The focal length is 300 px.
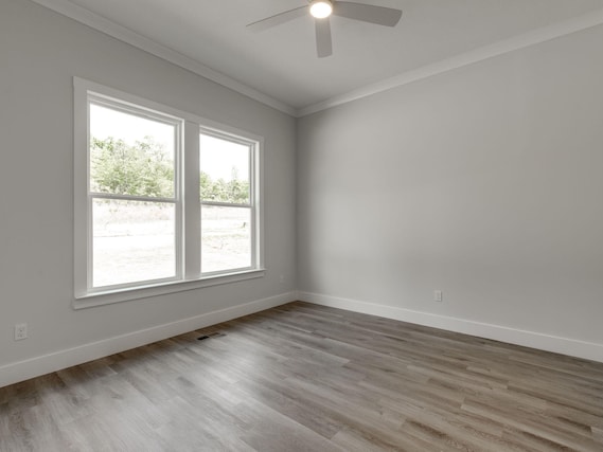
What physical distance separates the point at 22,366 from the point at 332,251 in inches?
131

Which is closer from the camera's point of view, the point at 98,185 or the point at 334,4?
the point at 334,4

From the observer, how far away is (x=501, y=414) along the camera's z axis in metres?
1.81

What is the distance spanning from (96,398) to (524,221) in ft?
12.5

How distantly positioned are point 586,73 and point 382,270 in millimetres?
2745

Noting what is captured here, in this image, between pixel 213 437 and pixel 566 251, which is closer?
pixel 213 437

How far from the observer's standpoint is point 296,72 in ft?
11.9

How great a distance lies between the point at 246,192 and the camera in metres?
4.24

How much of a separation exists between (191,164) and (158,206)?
0.60 meters

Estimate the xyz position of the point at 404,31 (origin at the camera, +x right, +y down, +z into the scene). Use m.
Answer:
(0.97, -1.84, 2.79)

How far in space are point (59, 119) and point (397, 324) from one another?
12.7 feet

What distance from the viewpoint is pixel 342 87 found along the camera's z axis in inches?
157

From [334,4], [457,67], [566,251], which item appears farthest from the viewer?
[457,67]

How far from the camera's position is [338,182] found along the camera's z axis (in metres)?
4.30

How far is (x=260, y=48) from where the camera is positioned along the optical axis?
315 centimetres

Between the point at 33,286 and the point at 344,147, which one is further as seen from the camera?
the point at 344,147

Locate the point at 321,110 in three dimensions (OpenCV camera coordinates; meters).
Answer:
(0.31, -1.73, 4.49)

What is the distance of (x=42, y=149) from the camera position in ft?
8.12

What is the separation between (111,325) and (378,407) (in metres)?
2.44

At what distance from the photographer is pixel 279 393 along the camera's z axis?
211cm

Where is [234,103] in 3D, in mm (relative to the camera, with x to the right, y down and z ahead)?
(-855, -1590, 3915)

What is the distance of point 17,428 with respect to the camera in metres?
1.81

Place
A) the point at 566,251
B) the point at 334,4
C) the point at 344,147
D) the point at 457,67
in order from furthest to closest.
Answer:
the point at 344,147 > the point at 457,67 > the point at 566,251 > the point at 334,4
